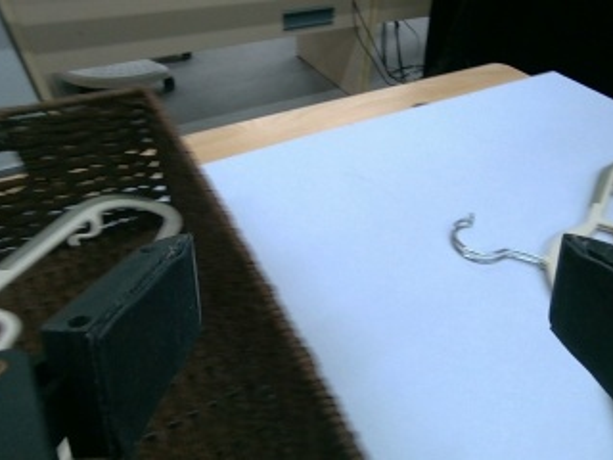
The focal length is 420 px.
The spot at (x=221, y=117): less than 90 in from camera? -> yes
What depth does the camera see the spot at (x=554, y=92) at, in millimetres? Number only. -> 583
